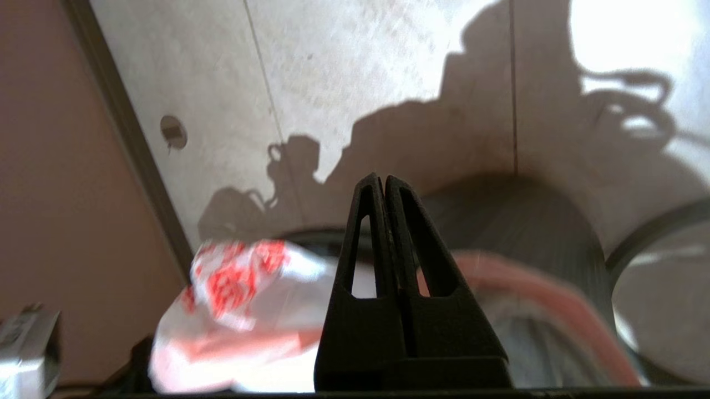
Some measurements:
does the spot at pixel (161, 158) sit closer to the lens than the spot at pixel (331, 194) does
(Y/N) N
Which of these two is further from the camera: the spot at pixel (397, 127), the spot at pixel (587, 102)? It's the spot at pixel (397, 127).
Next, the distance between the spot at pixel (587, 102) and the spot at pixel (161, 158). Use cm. Just about 64.6 cm.
